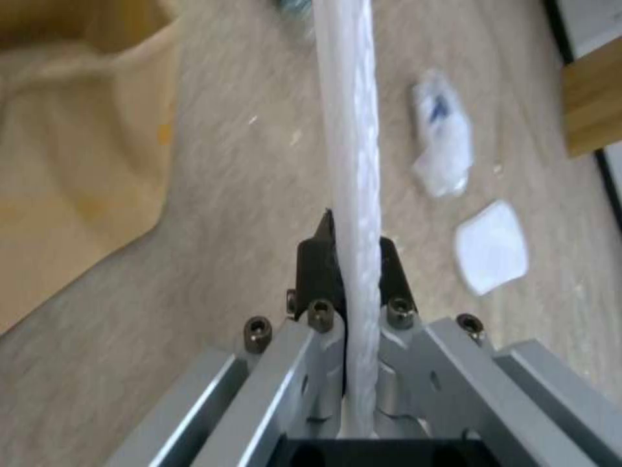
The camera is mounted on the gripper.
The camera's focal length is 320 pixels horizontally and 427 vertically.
Going by depth from the camera, is point [500, 178] the nearer one relative to point [169, 178]?
No.
Going by depth from the camera, is point [15, 187] the nearer one relative to point [483, 240]?
Yes.
Going by depth from the camera, is point [289, 150] the nearer one relative to point [528, 115]?
Yes.
Give the depth of point [254, 236] relative to the camera. No need to be exact.
252 mm.
Estimate the distance that separates point [169, 178] and point [289, 150]. No need to be exact.
110 mm.
How far does point [15, 187] sit from point [254, 236]? No need to be exact.
141 mm.
